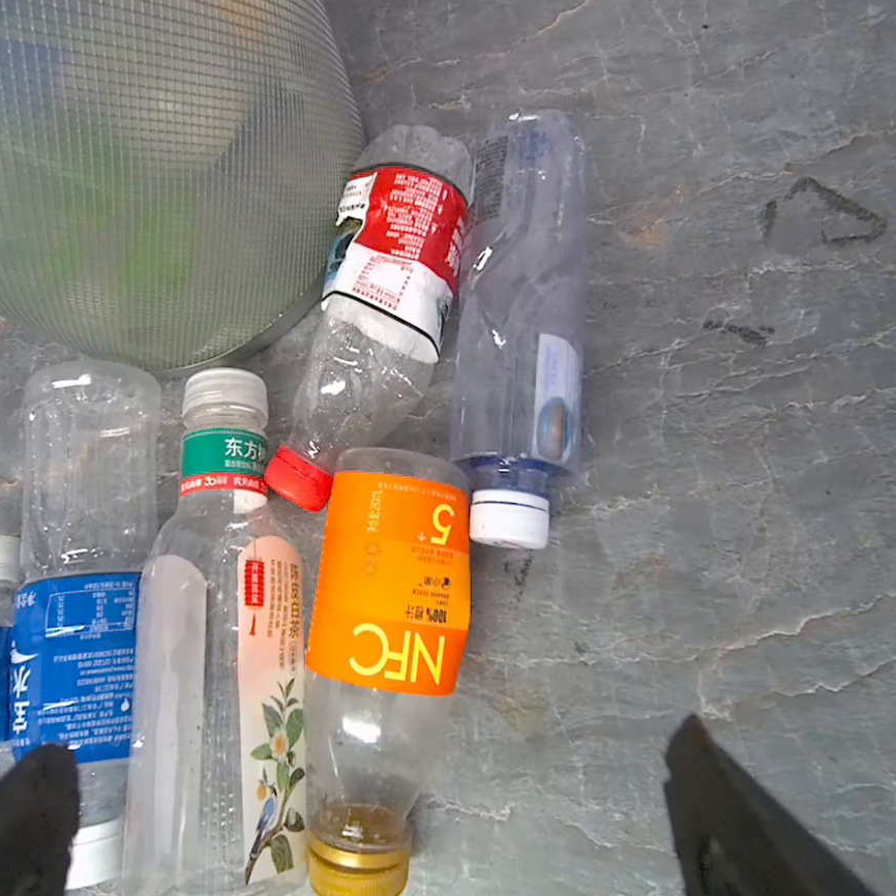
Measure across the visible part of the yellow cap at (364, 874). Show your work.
Real size: about 3.7 cm
Opposite edges: (308, 870), (407, 877)
Apparent size = sqrt((407 - 308)^2 + (877 - 870)^2) = 99 px
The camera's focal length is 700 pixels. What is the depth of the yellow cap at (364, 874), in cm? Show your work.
Depth = focal length * real size / apparent size = 700 * 3.7 / 99 = 26.2 cm
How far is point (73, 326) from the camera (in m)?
0.312
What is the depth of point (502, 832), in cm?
28.2
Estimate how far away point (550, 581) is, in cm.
30.4
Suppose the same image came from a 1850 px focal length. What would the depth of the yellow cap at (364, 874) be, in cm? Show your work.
Depth = focal length * real size / apparent size = 1850 * 3.7 / 99 = 69.1 cm
